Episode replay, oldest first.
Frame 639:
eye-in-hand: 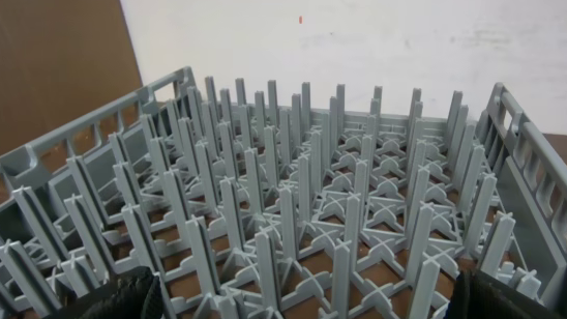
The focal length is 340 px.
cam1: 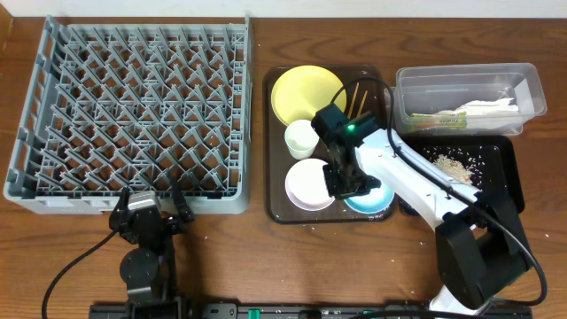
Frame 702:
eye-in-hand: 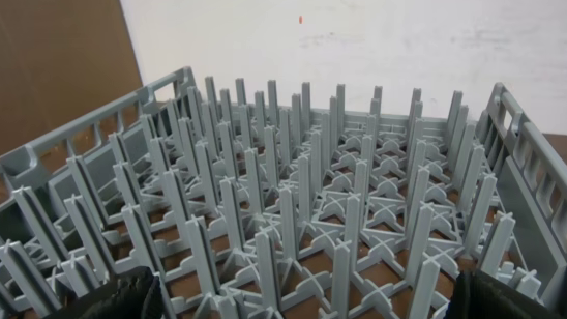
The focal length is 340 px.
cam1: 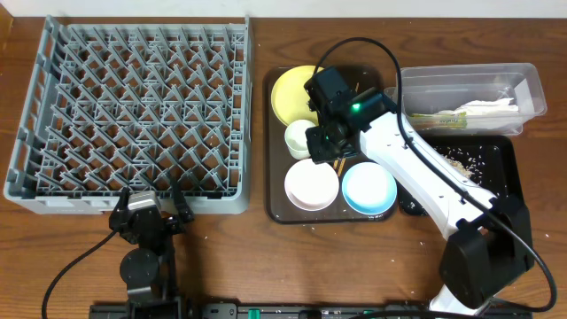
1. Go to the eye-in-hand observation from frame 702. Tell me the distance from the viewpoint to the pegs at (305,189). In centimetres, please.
32
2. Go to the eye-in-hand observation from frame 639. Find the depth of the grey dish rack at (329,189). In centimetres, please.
39
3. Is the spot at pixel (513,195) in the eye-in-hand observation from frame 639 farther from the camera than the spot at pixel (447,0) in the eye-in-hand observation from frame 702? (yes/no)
no
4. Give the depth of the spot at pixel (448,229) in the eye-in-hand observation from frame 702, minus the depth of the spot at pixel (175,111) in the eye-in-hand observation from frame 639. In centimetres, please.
-22
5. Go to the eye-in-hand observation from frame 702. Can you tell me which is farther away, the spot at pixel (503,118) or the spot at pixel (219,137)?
spot at pixel (219,137)
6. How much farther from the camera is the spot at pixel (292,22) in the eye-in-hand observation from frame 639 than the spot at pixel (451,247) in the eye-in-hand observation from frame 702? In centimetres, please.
26
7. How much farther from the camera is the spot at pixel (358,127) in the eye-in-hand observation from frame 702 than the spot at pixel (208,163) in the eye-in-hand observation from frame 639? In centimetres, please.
18
